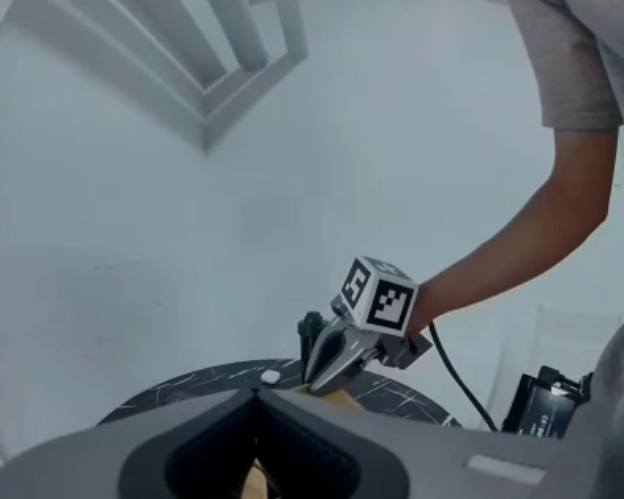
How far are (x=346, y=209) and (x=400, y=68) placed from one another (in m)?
0.69

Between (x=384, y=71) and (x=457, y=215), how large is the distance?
670mm

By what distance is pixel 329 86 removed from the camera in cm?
95.7

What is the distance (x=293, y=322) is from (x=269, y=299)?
0.14 m

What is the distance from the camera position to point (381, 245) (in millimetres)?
947

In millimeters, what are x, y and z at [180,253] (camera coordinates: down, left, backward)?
(8, 463, -763)

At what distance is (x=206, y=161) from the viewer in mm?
995

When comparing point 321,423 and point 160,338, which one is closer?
point 321,423

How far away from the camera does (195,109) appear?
0.90 meters

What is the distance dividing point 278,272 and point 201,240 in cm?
35.5

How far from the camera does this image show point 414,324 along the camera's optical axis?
327mm

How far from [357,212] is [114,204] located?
82.4 centimetres

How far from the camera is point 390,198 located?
3.100ft

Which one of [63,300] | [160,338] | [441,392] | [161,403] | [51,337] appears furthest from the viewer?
[441,392]

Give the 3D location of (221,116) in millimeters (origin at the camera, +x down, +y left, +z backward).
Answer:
(-634, 388, -989)

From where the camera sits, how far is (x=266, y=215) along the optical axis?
976mm

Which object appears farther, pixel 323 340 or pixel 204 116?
pixel 204 116

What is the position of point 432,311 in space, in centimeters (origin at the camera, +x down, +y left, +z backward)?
(8.2, -16.9, -32.1)

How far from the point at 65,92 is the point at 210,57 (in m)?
0.77

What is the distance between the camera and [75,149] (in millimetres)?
342

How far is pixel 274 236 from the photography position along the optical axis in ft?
3.19

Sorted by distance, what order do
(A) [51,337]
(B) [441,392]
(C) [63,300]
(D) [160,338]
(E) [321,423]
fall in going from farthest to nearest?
(B) [441,392]
(D) [160,338]
(C) [63,300]
(A) [51,337]
(E) [321,423]

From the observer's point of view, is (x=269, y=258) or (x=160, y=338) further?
(x=269, y=258)
